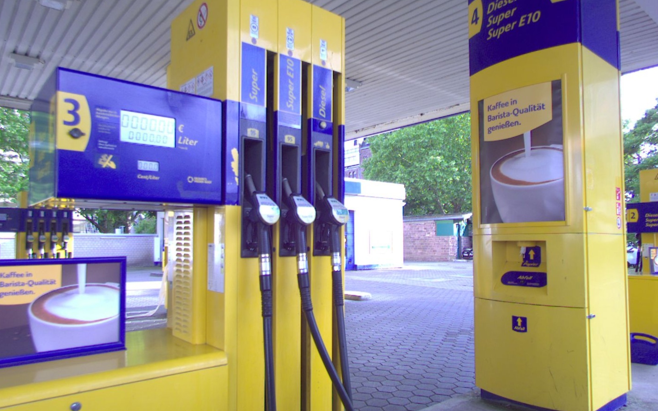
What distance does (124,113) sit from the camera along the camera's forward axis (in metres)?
1.22

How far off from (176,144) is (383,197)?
23.9 m

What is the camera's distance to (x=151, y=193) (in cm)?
132

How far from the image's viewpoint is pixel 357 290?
13.7m

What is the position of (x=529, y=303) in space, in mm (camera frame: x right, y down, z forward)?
(4785, 2270, 11180)

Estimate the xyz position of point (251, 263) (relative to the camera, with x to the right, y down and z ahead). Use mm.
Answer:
(-3524, 2511, 20656)

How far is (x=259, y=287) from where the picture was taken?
14.3 metres

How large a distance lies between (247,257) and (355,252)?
5.77m

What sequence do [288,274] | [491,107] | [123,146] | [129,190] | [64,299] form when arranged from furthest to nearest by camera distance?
[288,274]
[64,299]
[491,107]
[129,190]
[123,146]

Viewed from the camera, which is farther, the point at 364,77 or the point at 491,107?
the point at 491,107

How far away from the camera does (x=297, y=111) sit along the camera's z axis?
6.10ft

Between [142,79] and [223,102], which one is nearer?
[142,79]

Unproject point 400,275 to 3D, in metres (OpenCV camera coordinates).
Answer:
(3.15, 2.99, 20.59)

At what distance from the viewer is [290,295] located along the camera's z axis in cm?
1052

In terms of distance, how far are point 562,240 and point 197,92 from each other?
289 cm

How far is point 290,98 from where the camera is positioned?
1.83 meters

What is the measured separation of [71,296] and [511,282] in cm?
1542

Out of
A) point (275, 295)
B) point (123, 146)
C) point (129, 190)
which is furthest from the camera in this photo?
point (275, 295)

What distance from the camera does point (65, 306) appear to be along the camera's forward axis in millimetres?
7562

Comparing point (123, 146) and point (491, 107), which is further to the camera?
point (491, 107)

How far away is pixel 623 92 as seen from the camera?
3.86 meters

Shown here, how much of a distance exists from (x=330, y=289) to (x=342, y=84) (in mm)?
9484

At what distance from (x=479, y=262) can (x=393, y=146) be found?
3699 cm
